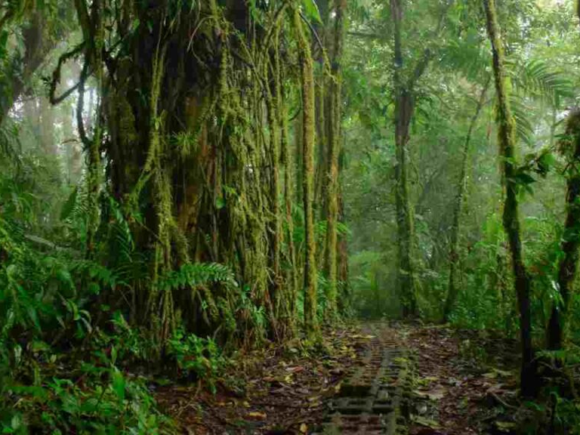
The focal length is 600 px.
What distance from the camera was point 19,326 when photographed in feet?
10.4

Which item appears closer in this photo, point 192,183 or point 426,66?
point 192,183

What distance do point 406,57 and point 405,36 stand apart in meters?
0.42

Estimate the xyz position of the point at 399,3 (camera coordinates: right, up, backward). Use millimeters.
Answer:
(1946, 3822, -10759)

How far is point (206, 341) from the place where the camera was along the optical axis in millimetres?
4687

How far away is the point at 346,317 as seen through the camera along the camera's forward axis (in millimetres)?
9668

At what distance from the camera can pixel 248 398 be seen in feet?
14.4

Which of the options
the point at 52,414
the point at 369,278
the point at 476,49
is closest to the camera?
the point at 52,414

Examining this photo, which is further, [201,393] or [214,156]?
[214,156]

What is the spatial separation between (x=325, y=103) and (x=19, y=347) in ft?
21.8

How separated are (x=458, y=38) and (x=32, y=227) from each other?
313 inches

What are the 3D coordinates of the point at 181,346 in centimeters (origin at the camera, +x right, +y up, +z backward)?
(-78, -93, -430)

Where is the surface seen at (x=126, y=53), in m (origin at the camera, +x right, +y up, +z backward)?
(-1.35, 1.35, -4.90)

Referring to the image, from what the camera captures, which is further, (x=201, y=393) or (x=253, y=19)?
(x=253, y=19)

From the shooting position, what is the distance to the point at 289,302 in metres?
5.93

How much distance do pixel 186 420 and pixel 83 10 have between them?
2760mm

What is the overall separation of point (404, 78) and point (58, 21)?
21.0 feet

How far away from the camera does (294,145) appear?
10.8m

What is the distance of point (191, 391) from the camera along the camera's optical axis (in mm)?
4155

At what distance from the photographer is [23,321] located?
8.63 feet

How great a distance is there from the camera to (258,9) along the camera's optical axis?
578 centimetres

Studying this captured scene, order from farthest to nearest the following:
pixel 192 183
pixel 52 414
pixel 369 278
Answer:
pixel 369 278 > pixel 192 183 > pixel 52 414

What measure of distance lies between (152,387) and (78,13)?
2.61 meters
